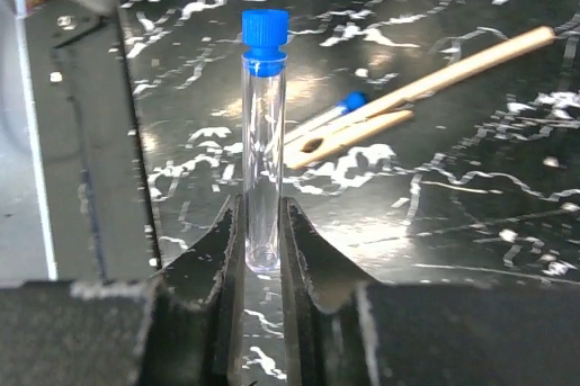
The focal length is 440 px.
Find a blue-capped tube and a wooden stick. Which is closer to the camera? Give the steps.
Blue-capped tube: at (262, 25), depth ≈ 11.4 cm
Wooden stick: at (301, 152), depth ≈ 30.3 cm
Compare the depths: 11.4 < 30.3
Closer to the camera: blue-capped tube
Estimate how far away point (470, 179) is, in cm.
26.9
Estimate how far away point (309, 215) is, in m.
0.313
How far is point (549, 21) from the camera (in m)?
0.255
